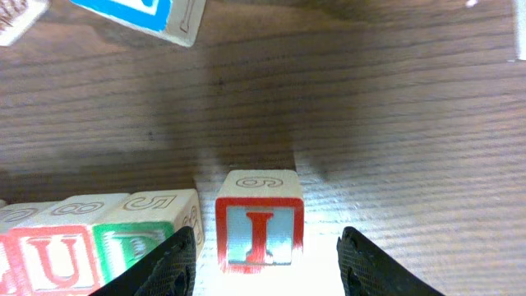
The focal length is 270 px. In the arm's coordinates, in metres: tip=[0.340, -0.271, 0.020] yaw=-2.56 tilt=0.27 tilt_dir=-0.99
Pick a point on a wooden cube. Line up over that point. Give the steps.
Wooden cube: at (17, 212)
Where the gripper would land: (262, 242)
Offset right in the picture ~ -0.105 m
Offset up in the picture ~ 0.003 m
Picture right, in the arm's axes = (cos(yaw), sin(yaw)) = (cos(-2.56), sin(-2.56)) = (-0.836, -0.549)
Picture up, in the arm's axes = (-sin(yaw), cos(yaw)) = (0.549, -0.836)
Move = offset right * picture right + offset up * picture up = -0.105 * (-0.836, -0.549) + 0.003 * (0.549, -0.836) = (0.089, 0.055) m
Goal = tip + move = (0.340, -0.271) + (0.089, 0.055) = (0.429, -0.216) m
Length of the move = sqrt(0.089**2 + 0.055**2) = 0.105 m
Lined up before the move (within 0.02 m)? 0.105 >= 0.02, so no
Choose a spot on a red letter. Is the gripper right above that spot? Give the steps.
Red letter: at (260, 218)
Where the gripper would land: (262, 242)
Offset right in the picture ~ -0.001 m
Offset up in the picture ~ 0.011 m
Picture right, in the arm's axes = (cos(yaw), sin(yaw)) = (cos(-2.56), sin(-2.56)) = (-0.836, -0.549)
Picture up, in the arm's axes = (-sin(yaw), cos(yaw)) = (0.549, -0.836)
Move = offset right * picture right + offset up * picture up = -0.001 * (-0.836, -0.549) + 0.011 * (0.549, -0.836) = (0.007, -0.009) m
Goal = tip + move = (0.340, -0.271) + (0.007, -0.009) = (0.347, -0.280) m
Length of the move = sqrt(0.007**2 + (-0.009)**2) = 0.011 m
Lined up (within 0.02 m)? 0.011 < 0.02, so yes
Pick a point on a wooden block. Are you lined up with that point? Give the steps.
Wooden block: at (52, 237)
Where the gripper would land: (262, 242)
Offset right in the picture ~ -0.075 m
Offset up in the picture ~ 0.002 m
Picture right, in the arm's axes = (cos(yaw), sin(yaw)) = (cos(-2.56), sin(-2.56)) = (-0.836, -0.549)
Picture up, in the arm's axes = (-sin(yaw), cos(yaw)) = (0.549, -0.836)
Move = offset right * picture right + offset up * picture up = -0.075 * (-0.836, -0.549) + 0.002 * (0.549, -0.836) = (0.064, 0.040) m
Goal = tip + move = (0.340, -0.271) + (0.064, 0.040) = (0.404, -0.231) m
Length of the move = sqrt(0.064**2 + 0.040**2) = 0.075 m
Lined up (within 0.02 m)? 0.075 >= 0.02, so no
